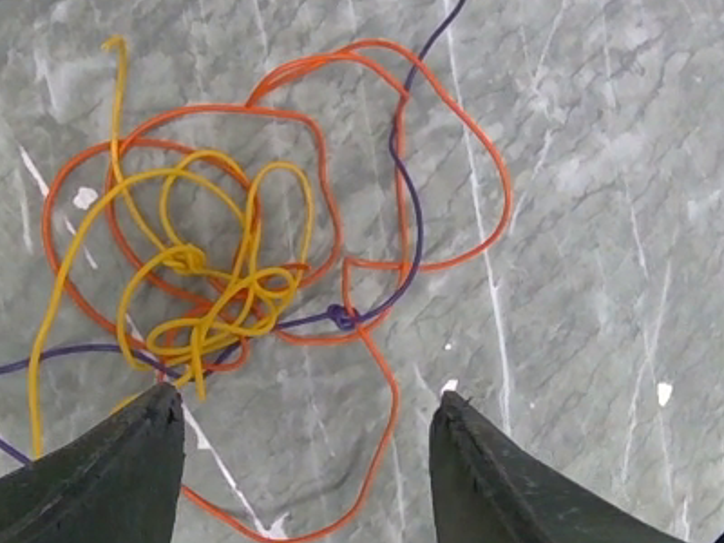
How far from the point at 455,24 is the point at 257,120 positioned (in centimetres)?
8.9

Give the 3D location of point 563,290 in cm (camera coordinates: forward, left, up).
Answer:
(31.3, -8.0, -0.8)

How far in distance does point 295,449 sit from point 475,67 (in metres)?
0.156

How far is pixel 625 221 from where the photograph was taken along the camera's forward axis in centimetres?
32.8

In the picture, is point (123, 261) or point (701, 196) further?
point (701, 196)

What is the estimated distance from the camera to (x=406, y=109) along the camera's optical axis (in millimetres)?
286

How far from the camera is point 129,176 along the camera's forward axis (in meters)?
0.242

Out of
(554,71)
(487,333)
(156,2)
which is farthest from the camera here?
(554,71)

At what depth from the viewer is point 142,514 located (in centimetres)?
11.4

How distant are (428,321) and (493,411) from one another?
4.4cm

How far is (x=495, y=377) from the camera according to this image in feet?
0.973

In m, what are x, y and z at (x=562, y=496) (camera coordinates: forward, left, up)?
(0.092, -0.024, -0.027)

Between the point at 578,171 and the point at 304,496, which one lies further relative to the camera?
the point at 578,171

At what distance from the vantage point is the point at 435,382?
0.285 m

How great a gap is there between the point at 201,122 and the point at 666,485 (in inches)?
9.50

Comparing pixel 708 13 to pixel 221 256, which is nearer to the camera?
pixel 221 256

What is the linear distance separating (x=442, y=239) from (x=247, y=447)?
103 mm

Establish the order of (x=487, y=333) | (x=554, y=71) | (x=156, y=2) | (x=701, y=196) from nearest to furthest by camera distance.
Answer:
1. (x=156, y=2)
2. (x=487, y=333)
3. (x=554, y=71)
4. (x=701, y=196)

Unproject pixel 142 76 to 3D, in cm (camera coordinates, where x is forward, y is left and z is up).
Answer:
(24.6, 6.9, 6.1)

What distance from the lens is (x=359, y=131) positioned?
10.93 inches

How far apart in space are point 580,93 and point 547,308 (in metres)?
0.089

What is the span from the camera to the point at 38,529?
0.078 metres

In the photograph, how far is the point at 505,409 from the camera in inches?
11.73
